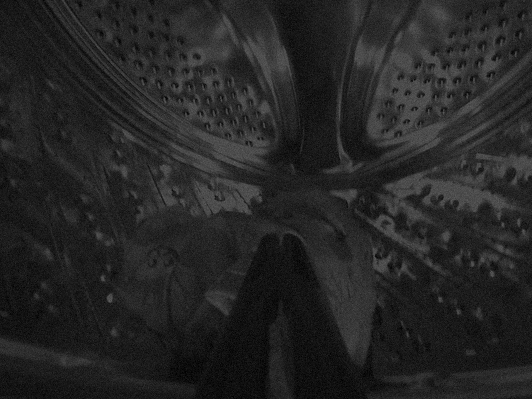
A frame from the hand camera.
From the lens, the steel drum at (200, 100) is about 31.5 cm away.
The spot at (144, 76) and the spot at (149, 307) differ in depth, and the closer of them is the spot at (149, 307).
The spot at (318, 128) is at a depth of 31.7 cm.
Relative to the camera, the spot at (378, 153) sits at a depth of 32.6 cm.
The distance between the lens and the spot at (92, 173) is 27.4 cm.
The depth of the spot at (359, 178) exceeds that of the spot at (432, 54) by 9.8 cm.
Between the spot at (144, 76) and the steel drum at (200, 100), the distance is 6.3 cm.
